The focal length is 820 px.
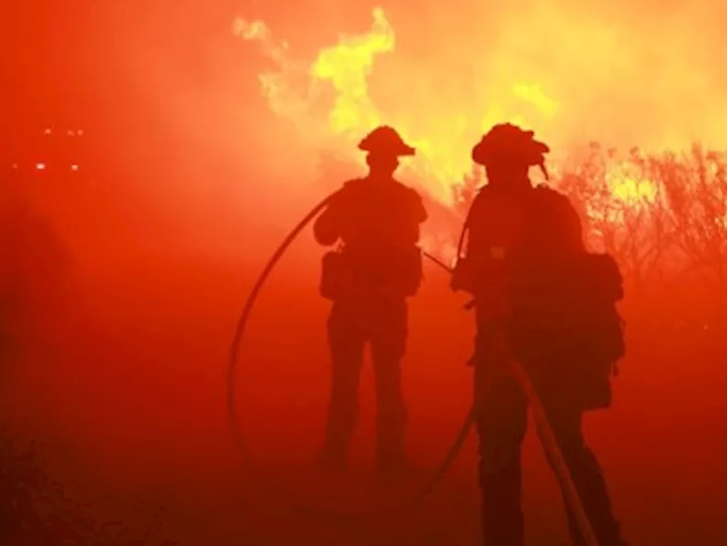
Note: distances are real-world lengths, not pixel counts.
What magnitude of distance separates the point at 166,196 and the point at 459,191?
2572cm

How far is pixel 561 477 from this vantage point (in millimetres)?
3546

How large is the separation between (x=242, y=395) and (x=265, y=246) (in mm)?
17298

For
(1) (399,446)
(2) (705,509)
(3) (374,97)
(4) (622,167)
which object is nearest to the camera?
(2) (705,509)

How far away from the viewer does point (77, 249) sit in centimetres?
2137

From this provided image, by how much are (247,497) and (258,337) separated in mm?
5463

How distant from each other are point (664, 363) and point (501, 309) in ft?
16.7

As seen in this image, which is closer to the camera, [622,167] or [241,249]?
[622,167]

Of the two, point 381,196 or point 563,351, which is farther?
point 381,196

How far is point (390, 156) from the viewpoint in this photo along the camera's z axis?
20.1ft

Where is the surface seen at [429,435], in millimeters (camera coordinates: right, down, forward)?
(546, 1340, 6729)

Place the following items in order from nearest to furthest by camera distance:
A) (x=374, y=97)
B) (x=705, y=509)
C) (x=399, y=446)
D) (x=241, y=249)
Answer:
(x=705, y=509), (x=399, y=446), (x=241, y=249), (x=374, y=97)

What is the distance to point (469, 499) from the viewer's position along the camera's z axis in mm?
5314

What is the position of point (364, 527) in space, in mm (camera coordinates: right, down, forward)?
(9, 1523, 4906)

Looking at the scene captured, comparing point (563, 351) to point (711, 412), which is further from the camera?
point (711, 412)

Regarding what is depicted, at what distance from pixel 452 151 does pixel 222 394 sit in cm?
1473

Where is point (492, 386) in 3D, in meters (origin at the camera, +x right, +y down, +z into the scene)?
(0.65, 0.57, 4.07)

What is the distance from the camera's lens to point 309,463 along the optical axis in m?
6.07

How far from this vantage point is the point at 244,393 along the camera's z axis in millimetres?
8116

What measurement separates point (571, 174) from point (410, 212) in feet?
24.2

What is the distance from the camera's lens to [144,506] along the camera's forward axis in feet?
16.9

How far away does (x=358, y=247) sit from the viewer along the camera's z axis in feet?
19.8

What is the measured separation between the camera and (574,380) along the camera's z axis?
395cm
